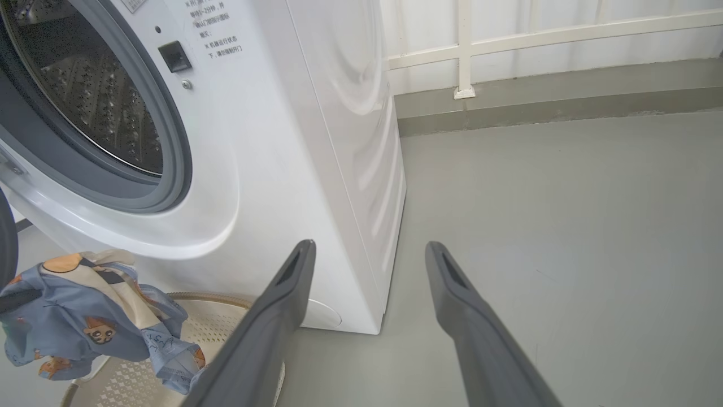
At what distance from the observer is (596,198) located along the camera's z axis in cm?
59.6

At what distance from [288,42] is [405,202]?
0.56 m

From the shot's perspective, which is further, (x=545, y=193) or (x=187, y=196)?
(x=545, y=193)

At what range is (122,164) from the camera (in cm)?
44.8

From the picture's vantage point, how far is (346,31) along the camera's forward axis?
33.8 cm

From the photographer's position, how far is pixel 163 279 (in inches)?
19.10

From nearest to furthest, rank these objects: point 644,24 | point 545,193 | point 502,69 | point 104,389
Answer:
point 104,389
point 545,193
point 644,24
point 502,69

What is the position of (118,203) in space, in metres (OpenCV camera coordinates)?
(-0.350, 0.003, 0.397)

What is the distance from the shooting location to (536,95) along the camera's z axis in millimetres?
890

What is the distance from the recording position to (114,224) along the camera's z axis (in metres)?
0.43

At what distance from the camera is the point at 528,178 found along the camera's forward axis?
69.8cm

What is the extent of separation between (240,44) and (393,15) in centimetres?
89.9

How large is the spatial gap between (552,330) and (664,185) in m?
0.46

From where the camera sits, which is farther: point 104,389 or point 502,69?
point 502,69

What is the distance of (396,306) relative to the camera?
0.51m

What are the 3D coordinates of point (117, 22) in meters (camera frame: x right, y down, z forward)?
(-0.202, -0.147, 0.222)

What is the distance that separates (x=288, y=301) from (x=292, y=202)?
0.22 m

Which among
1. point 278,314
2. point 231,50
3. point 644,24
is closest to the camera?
point 278,314

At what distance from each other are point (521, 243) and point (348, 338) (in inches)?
14.76

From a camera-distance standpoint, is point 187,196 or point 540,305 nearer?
point 187,196

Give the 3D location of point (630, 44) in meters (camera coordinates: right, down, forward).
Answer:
(0.875, -0.510, 0.878)

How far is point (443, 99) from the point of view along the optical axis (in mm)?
1020

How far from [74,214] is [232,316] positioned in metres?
0.30
